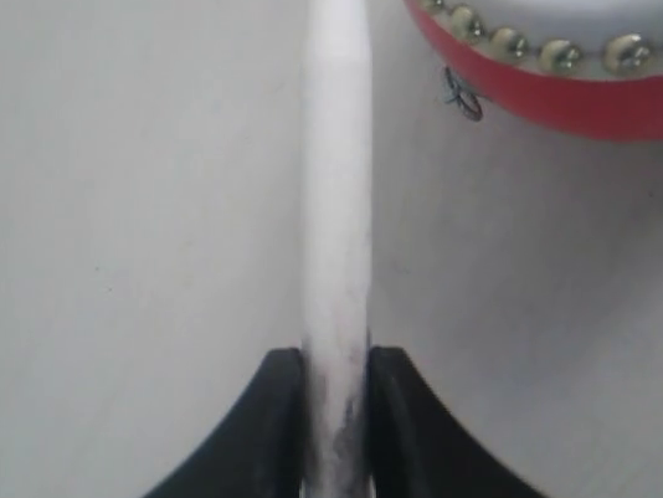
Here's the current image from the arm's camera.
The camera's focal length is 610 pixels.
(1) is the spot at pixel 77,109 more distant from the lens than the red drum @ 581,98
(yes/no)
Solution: yes
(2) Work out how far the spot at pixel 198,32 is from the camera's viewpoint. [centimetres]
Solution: 31.5 centimetres
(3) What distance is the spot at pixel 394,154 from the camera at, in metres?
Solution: 0.260 metres
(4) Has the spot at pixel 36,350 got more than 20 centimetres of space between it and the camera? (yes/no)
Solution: yes
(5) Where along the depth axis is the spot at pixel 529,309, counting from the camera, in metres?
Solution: 0.234 metres
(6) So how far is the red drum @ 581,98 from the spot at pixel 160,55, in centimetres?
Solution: 24.9 centimetres
